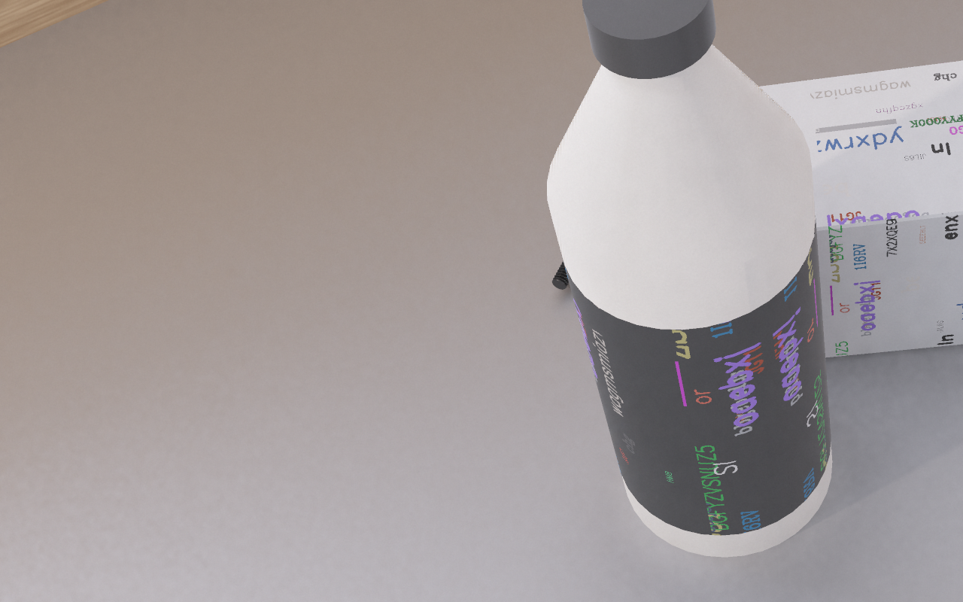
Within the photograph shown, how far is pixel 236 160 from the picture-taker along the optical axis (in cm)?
68.1

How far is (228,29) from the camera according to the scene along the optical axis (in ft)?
2.40

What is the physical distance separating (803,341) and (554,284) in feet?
0.52

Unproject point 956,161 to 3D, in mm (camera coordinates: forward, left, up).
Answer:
(513, -149, 44)

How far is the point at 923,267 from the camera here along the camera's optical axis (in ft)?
1.72

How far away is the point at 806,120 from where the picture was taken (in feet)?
1.76

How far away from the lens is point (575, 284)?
17.48 inches

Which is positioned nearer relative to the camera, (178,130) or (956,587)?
(956,587)

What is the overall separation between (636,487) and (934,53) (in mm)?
232

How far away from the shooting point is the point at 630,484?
20.69 inches

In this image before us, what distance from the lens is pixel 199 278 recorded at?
2.122 feet

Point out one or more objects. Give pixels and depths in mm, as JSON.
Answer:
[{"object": "bottle", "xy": [696, 281], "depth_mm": 411}]

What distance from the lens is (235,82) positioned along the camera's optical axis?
0.71 m

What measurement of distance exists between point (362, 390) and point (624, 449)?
0.13 meters

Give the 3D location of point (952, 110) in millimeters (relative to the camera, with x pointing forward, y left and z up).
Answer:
(526, -151, 61)

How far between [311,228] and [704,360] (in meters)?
0.25

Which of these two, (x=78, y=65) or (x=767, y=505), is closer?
(x=767, y=505)

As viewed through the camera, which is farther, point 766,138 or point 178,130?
point 178,130
